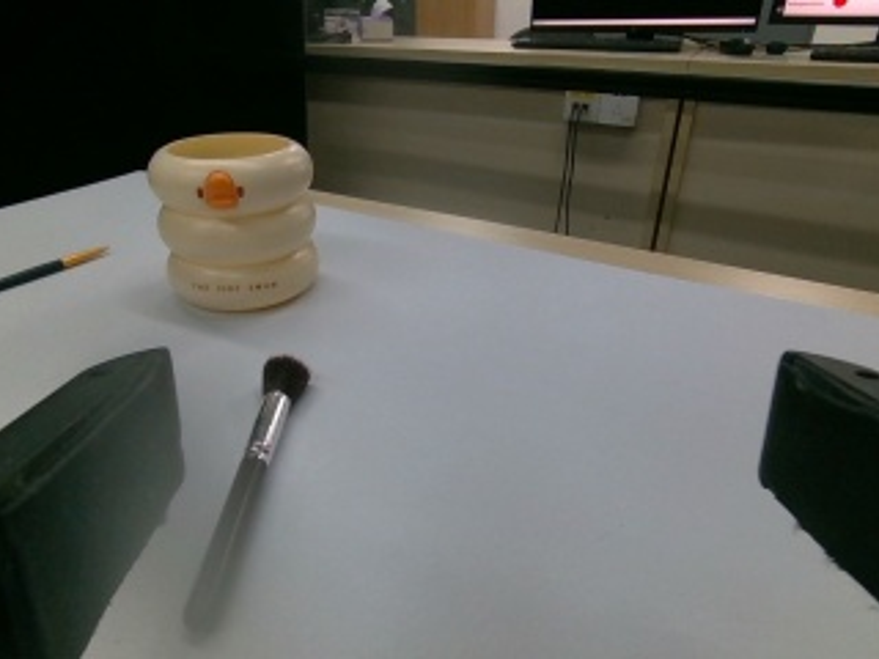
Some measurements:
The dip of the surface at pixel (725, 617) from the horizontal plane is 0 deg.
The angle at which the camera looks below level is 28 deg.
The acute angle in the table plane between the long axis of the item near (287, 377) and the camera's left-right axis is 87 deg.
